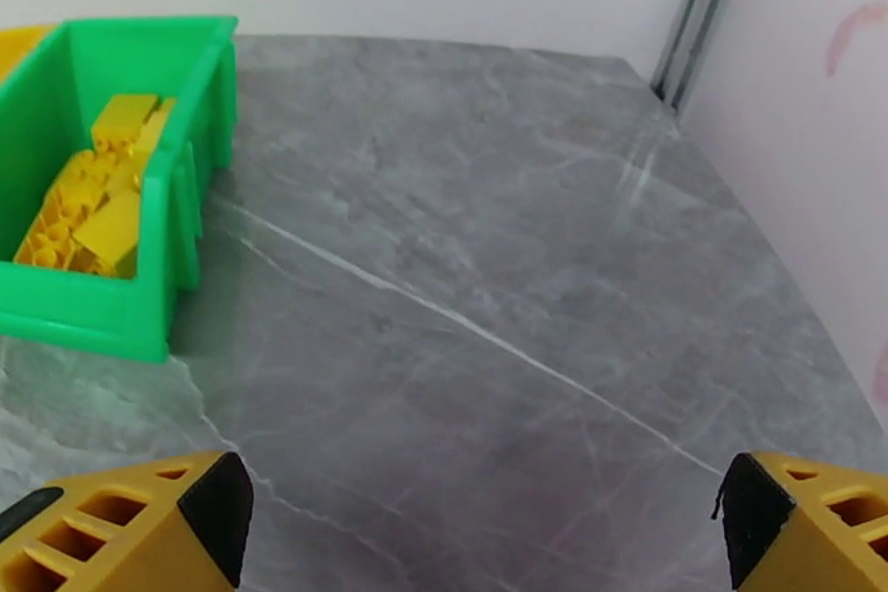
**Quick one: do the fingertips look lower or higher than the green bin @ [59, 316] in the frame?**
lower

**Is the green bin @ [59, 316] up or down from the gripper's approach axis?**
down

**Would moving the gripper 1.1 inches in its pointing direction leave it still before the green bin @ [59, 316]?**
yes

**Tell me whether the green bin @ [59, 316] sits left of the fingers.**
yes

